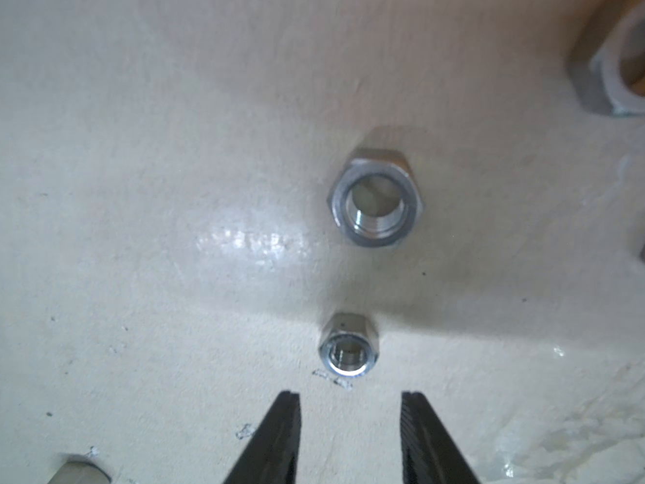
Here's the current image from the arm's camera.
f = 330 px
> How far off is the larger nut near (375, 202) from the spot at pixel (401, 373)?
[A] 6.5 cm
[B] 3.9 cm
[C] 10.8 cm
[A] 6.5 cm
> How far away from the viewer does the spot at pixel (316, 366) sit?
[A] 22.6 cm
[B] 38.8 cm
[C] 13.1 cm
[C] 13.1 cm
> Which is nearer to the camera, would you say: the small nut near (348, 350) or the spot at pixel (141, 425)?
[A] the spot at pixel (141, 425)
[B] the small nut near (348, 350)
[B] the small nut near (348, 350)
> Tell me how far into the scene the larger nut near (375, 202) sits, measured from the camera.
[A] 10.0 cm
[B] 18.9 cm
[A] 10.0 cm
> Next: the spot at pixel (145, 221) or the spot at pixel (590, 189), which is closer to the camera?
[A] the spot at pixel (145, 221)
[B] the spot at pixel (590, 189)
[B] the spot at pixel (590, 189)
> From the camera, how far is the spot at pixel (178, 267)?
[A] 5.9 cm
[B] 12.2 cm
[C] 2.9 cm
[B] 12.2 cm
